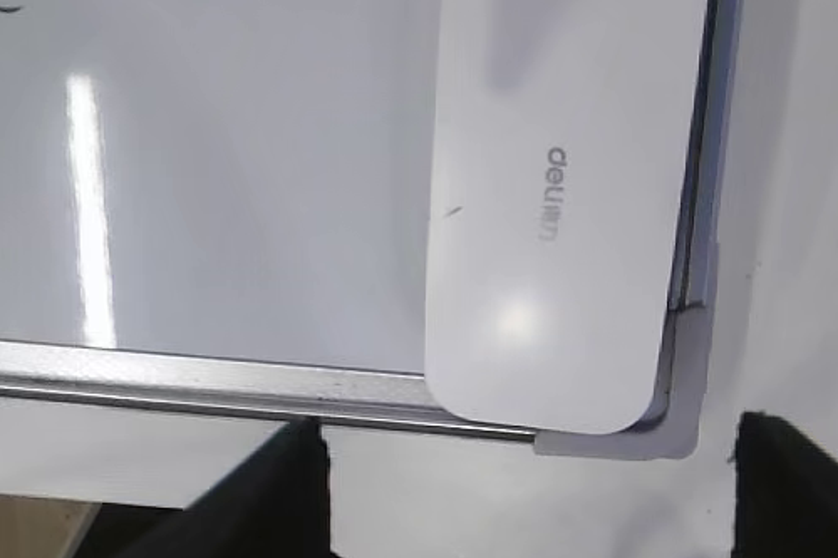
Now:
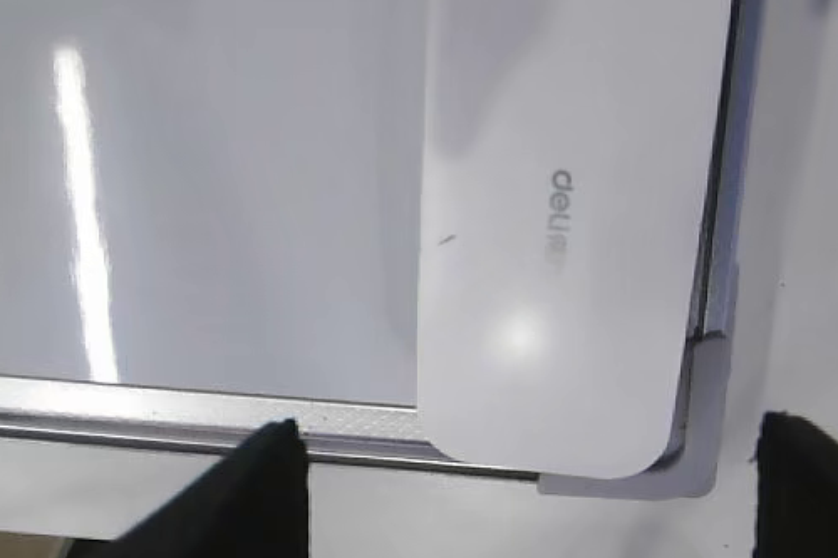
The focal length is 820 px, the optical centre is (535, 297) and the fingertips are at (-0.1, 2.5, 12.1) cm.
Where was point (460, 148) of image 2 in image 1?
[466, 126]
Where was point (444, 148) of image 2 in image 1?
[452, 126]
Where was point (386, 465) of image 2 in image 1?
[394, 427]
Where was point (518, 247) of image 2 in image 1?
[517, 218]
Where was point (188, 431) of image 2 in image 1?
[212, 395]
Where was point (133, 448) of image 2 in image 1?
[161, 411]
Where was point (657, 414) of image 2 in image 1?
[641, 371]
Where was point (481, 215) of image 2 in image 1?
[484, 188]
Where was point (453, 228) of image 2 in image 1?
[459, 200]
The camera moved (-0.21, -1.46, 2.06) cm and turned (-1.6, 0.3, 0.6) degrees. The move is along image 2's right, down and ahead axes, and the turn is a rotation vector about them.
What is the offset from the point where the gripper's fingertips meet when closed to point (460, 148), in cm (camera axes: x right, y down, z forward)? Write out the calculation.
In image 1: (466, 126)
Lens distortion: small
Without the rotation = (466, 126) rotated by (1.6, -0.3, -0.6) degrees = (459, 103)
Parallax in y = 103 − 148 = -45 px
Pixels from centre = 103 − 297 = -194 px
Depth = (focal length × move down − pixels from centre × move ahead) ÷ parallax = (820 × (-1.46) − (-194) × 2.06) ÷ (-45) = (-1197.2 − (-399.64)) ÷ (-45) = -797.56 ÷ (-45) = 17.7 cm
Right of the camera = (x − centre x) × depth ÷ focal length = (460 − 535) × 17.7 ÷ 820 = -1.6 cm
Down from the camera = (y − centre y) × depth ÷ focal length = (148 − 297) × 17.7 ÷ 820 = -3.2 cm
From the fingertips = (right, down, depth) − fingertips = (-1.6, -3.2, 17.7) − (-0.1, 2.5, 12.1) = (-1.5, -5.7, 5.6) cm
Would closing now pinch that exact spot? no
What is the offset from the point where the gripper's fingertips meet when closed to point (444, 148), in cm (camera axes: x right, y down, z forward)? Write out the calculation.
In image 1: (452, 126)
Lens distortion: small
Without the rotation = (452, 126) rotated by (1.6, -0.3, -0.6) degrees = (445, 103)
Parallax in y = 103 − 148 = -45 px
Pixels from centre = 103 − 297 = -194 px
Depth = (focal length × move down − pixels from centre × move ahead) ÷ parallax = (820 × (-1.46) − (-194) × 2.06) ÷ (-45) = (-1197.2 − (-399.64)) ÷ (-45) = -797.56 ÷ (-45) = 17.7 cm
Right of the camera = (x − centre x) × depth ÷ focal length = (444 − 535) × 17.7 ÷ 820 = -2.0 cm
Down from the camera = (y − centre y) × depth ÷ focal length = (148 − 297) × 17.7 ÷ 820 = -3.2 cm
From the fingertips = (right, down, depth) − fingertips = (-2.0, -3.2, 17.7) − (-0.1, 2.5, 12.1) = (-1.9, -5.7, 5.6) cm
Would closing now pinch that exact spot? no
